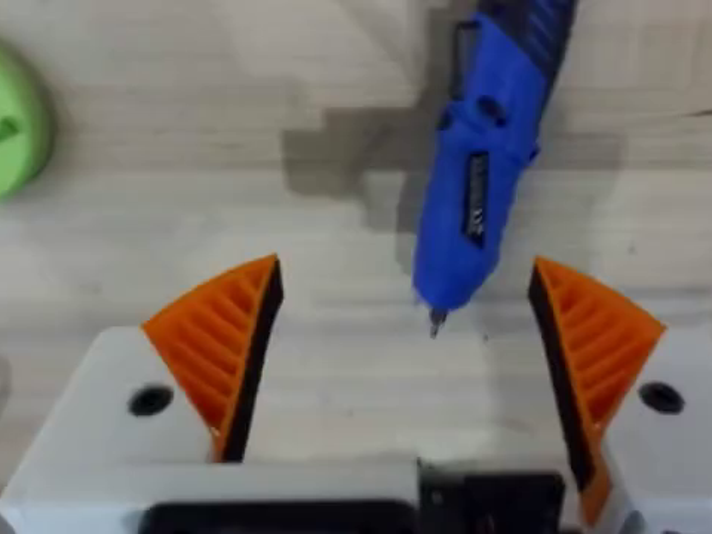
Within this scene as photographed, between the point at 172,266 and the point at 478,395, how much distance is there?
0.730 ft

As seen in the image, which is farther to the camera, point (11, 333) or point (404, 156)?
point (11, 333)

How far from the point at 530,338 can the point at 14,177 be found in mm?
315

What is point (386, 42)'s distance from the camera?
27.4cm

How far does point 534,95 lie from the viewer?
0.811 feet

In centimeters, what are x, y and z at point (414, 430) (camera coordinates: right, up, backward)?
(4.4, -12.1, -39.9)

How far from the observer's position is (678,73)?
0.901 ft

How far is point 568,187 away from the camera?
12.07 inches

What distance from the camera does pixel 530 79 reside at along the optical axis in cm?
24.3

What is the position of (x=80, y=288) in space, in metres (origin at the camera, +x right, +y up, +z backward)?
(-0.169, -0.013, -0.348)

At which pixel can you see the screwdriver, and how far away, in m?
(484, 162), 0.257 m

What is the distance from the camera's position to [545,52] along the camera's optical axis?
239mm

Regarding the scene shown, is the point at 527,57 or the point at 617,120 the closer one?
the point at 527,57

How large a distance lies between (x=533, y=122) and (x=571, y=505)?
0.33 meters

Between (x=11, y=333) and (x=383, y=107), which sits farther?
(x=11, y=333)

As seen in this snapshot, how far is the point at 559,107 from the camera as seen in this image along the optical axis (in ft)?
0.94

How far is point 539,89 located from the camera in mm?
247

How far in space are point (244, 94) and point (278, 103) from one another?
0.02m
